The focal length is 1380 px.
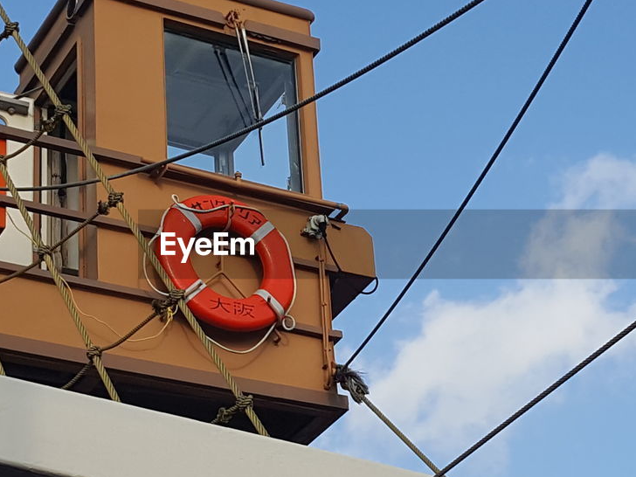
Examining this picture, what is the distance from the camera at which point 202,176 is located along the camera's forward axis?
26.1ft

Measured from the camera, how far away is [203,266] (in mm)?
7701

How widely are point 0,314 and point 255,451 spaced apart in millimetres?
2682

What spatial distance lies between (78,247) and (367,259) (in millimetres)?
1723

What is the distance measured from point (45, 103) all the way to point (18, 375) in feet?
7.46

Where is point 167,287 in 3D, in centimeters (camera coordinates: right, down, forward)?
(-80, 26, 730)

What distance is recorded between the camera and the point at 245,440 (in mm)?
4663

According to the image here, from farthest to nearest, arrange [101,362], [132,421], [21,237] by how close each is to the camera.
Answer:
1. [21,237]
2. [101,362]
3. [132,421]

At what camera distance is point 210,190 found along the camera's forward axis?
7992mm

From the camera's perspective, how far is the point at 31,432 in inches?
171

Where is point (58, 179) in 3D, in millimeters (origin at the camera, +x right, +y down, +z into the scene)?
(-1638, -372, 8683)

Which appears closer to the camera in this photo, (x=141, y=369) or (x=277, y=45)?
(x=141, y=369)

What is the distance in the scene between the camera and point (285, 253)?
7.84 meters

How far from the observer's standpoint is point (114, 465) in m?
4.42

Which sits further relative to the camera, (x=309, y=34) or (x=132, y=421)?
(x=309, y=34)

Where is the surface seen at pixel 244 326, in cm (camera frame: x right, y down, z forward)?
(-40, 48, 749)

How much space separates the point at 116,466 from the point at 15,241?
12.8 feet

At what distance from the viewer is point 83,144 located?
6.84 m

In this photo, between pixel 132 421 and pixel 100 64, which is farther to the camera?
pixel 100 64

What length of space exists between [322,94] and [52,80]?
13.9 feet

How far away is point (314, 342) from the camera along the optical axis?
25.7 ft

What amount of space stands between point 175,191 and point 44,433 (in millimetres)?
3592

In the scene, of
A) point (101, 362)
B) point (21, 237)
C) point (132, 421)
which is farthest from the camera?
point (21, 237)
